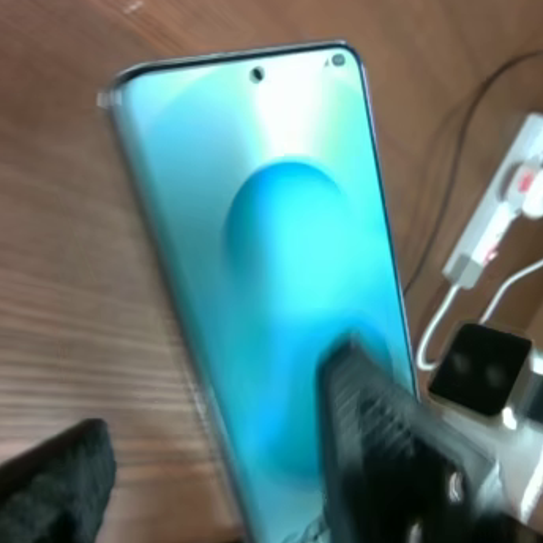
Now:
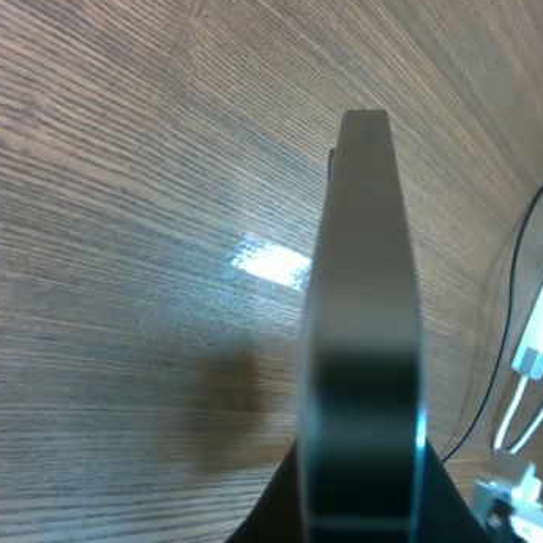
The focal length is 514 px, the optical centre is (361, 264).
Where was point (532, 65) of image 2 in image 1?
out of view
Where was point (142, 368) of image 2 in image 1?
[5, 120]
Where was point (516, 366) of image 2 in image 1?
[447, 273]
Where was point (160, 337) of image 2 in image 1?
[28, 89]
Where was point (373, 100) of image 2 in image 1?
out of view
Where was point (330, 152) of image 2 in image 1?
out of view
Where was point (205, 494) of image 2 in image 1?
[81, 294]
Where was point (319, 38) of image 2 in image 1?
out of view
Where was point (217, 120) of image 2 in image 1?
out of view
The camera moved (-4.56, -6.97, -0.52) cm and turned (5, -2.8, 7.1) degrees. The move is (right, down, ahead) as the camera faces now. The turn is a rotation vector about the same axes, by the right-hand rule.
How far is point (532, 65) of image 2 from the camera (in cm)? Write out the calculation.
In image 1: out of view, so can't triangulate
Depth by eye ≈ 40.6 cm
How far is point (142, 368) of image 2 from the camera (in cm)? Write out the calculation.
In image 1: (5, 120)
Lens distortion: small
Without the rotation = (5, 120) rotated by (-5, 2.8, -7.1) degrees = (35, 212)
Shift in y = 212 - 368 = -156 px
Pixels from centre = 212 - 264 = -52 px
Depth = (focal length × move down - pixels from centre × move ahead) / shift = (514 × (-6.97) - (-52) × (-0.52)) / (-156) = (-3582.58 - 27.04) / (-156) = -3609.62 / (-156) = 23.1 cm
